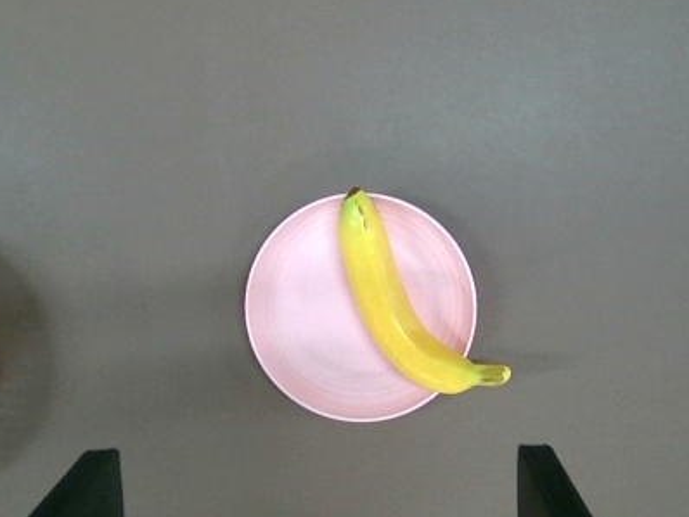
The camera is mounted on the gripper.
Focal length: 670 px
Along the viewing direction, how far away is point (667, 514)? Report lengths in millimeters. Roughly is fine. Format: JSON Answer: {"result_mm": 599}
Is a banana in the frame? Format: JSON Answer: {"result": true}
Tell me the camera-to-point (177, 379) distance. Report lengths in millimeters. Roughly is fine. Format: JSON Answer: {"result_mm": 618}
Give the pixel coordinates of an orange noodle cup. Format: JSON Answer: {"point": null}
